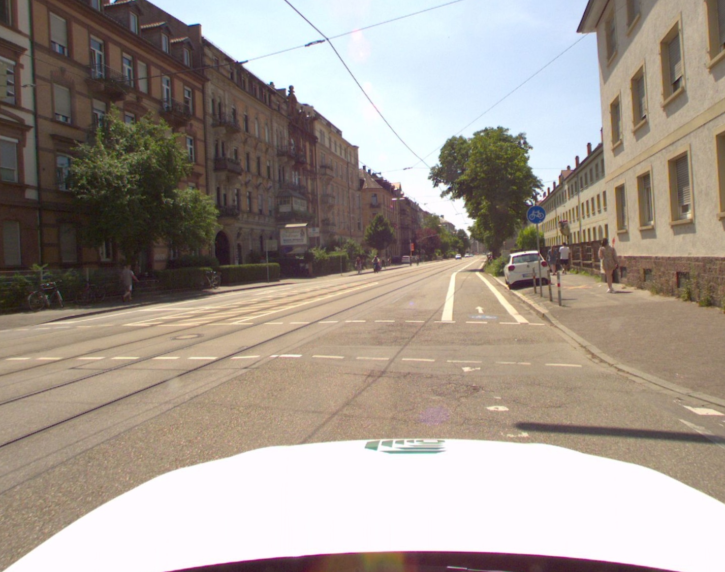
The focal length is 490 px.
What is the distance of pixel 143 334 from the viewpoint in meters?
12.4

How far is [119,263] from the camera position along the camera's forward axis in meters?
25.3

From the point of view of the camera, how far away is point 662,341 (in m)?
7.58

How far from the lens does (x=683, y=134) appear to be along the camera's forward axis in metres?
10.8

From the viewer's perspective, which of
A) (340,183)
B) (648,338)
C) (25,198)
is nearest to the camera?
(648,338)

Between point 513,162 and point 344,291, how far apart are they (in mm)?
19491

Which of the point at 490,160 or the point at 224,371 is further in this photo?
the point at 490,160

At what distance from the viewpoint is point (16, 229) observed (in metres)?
24.0

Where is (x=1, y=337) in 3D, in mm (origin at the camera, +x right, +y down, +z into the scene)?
(-9634, 1306, 14156)

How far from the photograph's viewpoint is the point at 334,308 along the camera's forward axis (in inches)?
618

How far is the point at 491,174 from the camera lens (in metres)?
35.4

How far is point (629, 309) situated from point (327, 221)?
2286 inches

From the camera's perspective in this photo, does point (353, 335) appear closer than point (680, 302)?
Yes

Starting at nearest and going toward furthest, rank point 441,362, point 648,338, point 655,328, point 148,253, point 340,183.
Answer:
point 441,362 < point 648,338 < point 655,328 < point 148,253 < point 340,183

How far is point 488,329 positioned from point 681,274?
215 inches

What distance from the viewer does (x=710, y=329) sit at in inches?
308

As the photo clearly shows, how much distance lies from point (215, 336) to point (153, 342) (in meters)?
1.26

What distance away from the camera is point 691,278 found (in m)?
10.7

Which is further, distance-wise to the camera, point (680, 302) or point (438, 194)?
point (438, 194)

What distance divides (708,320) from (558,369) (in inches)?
166

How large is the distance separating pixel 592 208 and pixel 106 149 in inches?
1703

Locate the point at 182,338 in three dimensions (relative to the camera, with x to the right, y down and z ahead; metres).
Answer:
(-3.88, 1.10, 11.18)

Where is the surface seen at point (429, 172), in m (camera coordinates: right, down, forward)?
(6.38, -10.59, 45.20)
